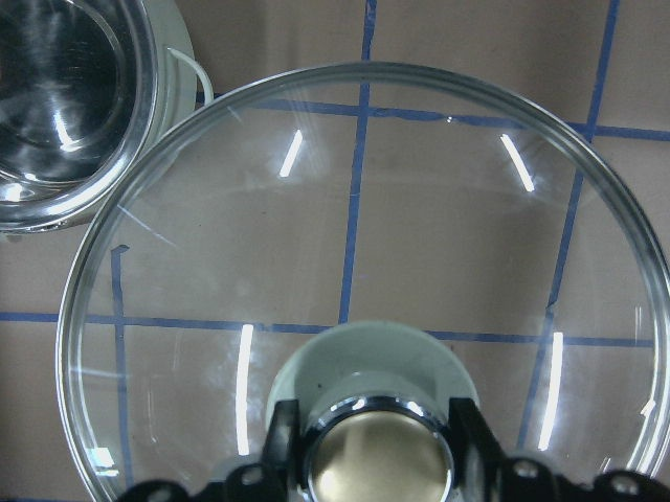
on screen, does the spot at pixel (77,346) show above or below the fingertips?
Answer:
above
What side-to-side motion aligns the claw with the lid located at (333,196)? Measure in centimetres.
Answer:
left 1.7
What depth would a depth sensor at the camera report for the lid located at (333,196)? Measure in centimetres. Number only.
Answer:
49.9
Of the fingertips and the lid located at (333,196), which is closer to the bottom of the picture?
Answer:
the fingertips
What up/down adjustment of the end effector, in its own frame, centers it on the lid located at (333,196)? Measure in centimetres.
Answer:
up 7.6
